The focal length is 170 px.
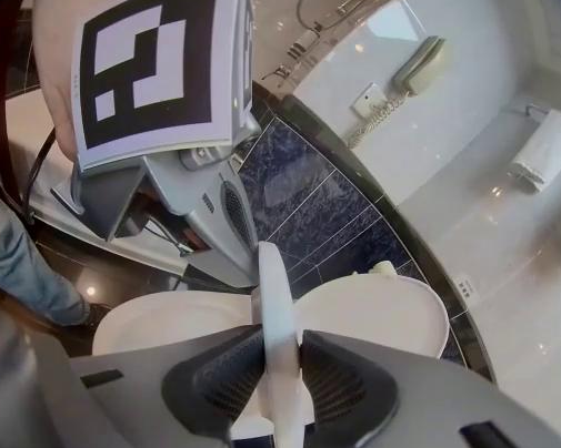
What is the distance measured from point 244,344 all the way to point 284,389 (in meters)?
0.050

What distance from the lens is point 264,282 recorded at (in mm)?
113

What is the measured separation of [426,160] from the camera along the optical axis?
47.9cm

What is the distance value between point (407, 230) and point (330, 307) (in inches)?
16.54

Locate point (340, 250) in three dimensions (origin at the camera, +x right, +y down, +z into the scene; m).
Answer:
(0.290, 0.123, 0.771)

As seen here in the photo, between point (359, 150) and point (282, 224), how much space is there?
14.11 inches

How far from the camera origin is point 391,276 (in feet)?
1.160

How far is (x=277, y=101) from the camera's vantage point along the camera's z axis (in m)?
0.359

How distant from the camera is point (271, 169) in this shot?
475mm

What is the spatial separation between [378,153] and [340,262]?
1.603 ft

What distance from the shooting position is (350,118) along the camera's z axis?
39.3 cm

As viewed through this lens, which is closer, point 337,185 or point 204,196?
point 204,196

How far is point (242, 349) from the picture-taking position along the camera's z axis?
7.1cm

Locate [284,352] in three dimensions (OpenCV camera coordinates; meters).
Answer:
(0.002, 0.080, 0.087)

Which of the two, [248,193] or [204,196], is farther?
[248,193]

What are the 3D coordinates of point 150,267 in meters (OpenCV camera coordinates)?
(-0.666, 0.205, 0.714)

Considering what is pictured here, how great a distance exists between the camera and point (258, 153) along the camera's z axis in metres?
0.441

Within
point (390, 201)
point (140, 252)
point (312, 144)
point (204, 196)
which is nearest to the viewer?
point (204, 196)

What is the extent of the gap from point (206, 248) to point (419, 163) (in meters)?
0.709

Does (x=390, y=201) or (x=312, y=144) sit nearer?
(x=312, y=144)

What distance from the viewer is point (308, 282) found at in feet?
2.805

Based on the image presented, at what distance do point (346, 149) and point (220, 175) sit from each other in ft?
1.463

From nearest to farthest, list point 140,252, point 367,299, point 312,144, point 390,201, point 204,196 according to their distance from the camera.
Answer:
point 204,196 < point 367,299 < point 312,144 < point 390,201 < point 140,252
